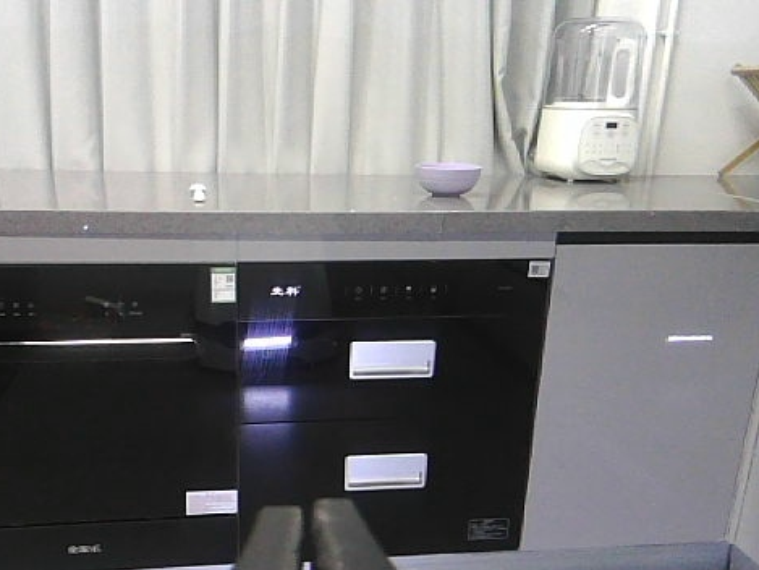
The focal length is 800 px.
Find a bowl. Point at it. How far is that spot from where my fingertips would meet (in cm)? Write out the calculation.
Where the fingertips would meet: at (301, 557), depth ≈ 12.0 cm
Bowl: at (445, 178), depth ≈ 155.6 cm
Forward = object depth − fingertip depth = 155.6 − 12.0 = 143.6 cm
Right of the fingertips ≈ 28.1 cm
Down from the fingertips ≈ -37.4 cm
Straight-line distance = √(forward² + right² + down²) = √(143.6² + 28.1² + (-37.4)²) = 151.0 cm
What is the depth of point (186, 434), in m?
1.500
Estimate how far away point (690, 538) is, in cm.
173.0
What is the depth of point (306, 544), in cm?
10.9
